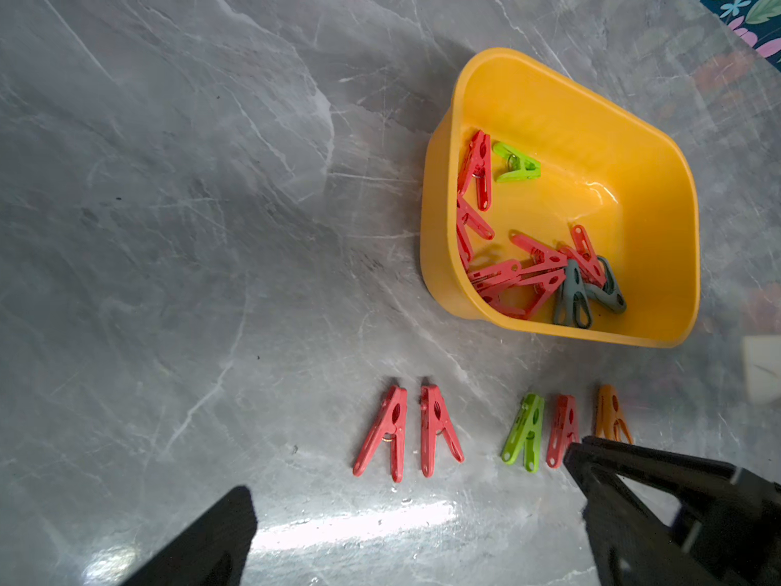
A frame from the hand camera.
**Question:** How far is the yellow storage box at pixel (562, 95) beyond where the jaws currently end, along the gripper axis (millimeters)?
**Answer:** Around 220 mm

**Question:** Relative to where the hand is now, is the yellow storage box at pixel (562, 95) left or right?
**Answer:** Right

